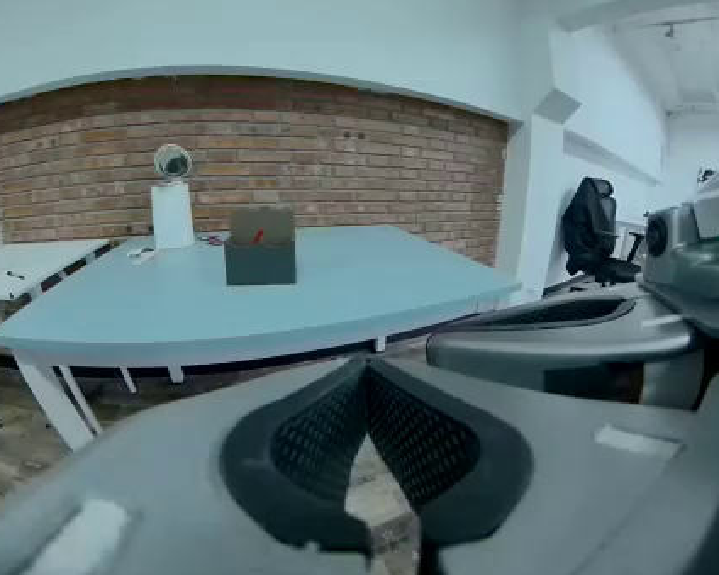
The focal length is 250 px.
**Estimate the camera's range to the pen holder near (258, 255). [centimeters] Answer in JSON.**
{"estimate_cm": 52}

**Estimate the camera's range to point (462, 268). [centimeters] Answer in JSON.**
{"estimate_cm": 68}

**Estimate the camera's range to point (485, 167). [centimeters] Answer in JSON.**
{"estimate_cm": 133}

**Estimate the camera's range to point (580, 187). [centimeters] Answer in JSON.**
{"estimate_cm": 159}

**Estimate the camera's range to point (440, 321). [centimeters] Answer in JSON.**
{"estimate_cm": 51}

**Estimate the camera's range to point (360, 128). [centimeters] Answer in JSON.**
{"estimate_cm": 100}

